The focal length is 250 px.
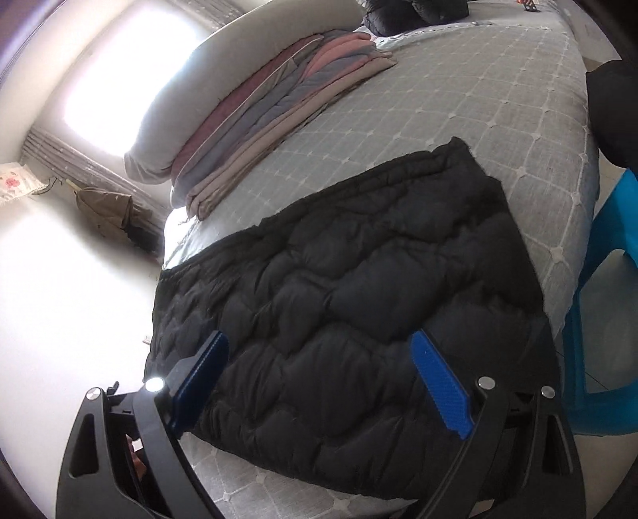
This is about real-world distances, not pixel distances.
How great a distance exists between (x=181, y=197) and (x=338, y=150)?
706 mm

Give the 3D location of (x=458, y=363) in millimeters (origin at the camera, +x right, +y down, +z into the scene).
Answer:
(53, 37, 79)

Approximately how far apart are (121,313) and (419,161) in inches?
73.84

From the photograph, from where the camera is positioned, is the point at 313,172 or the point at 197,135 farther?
the point at 197,135

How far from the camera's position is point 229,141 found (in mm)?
691

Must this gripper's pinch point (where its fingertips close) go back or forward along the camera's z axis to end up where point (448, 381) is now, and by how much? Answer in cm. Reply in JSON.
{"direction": "back", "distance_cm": 5.5}

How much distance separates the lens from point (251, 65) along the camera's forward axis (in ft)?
1.65

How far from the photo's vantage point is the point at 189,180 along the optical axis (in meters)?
0.76

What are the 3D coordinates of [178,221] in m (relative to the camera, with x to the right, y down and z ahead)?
(-0.763, -0.249, 1.155)

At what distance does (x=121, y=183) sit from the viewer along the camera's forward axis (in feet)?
5.43

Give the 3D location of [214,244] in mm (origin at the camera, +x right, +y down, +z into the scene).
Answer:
(-191, -41, 415)

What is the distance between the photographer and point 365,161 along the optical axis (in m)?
0.37

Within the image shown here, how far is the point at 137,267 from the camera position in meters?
1.76

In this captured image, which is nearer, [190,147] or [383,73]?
[383,73]

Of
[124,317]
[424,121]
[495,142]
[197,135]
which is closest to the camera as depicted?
[495,142]

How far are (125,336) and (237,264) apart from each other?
1492mm

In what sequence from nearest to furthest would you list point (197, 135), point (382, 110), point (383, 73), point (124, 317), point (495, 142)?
point (495, 142) → point (382, 110) → point (383, 73) → point (197, 135) → point (124, 317)

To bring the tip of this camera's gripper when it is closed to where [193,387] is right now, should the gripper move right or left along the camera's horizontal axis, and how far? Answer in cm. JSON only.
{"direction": "left", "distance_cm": 4.9}

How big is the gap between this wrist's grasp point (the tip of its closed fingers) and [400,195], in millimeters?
170

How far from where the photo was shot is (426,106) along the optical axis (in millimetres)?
336

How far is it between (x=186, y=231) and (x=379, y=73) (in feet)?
3.03

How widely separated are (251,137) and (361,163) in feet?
1.60

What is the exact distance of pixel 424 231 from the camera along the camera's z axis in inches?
7.69

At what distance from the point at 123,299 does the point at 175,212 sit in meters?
0.79

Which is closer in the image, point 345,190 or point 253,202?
point 345,190

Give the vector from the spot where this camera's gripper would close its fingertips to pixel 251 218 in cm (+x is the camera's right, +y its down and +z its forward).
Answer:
(-15.5, -14.6, 40.3)

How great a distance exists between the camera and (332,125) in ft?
1.70
